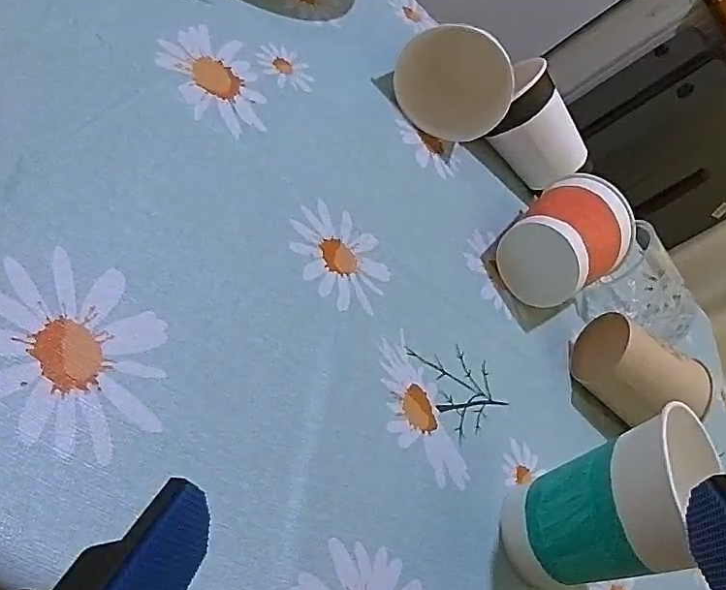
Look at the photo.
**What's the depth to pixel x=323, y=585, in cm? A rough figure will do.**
18cm

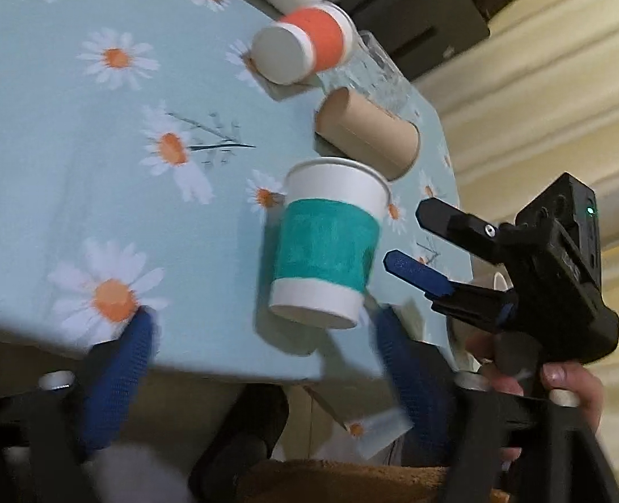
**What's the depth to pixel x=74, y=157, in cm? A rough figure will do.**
15cm

